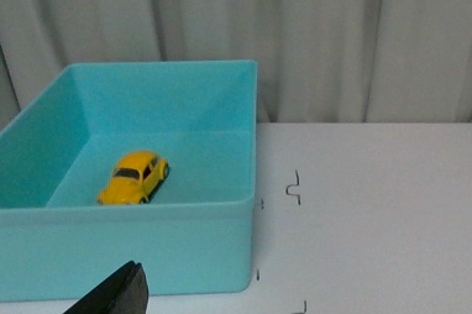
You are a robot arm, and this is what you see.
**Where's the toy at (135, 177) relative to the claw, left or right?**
left

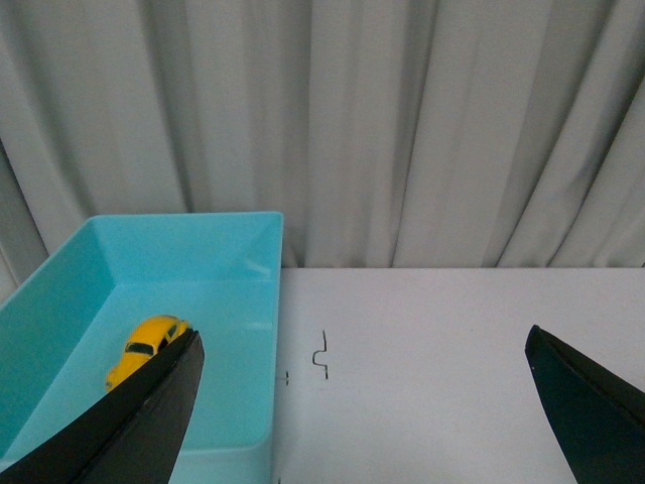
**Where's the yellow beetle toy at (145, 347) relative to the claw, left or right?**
left

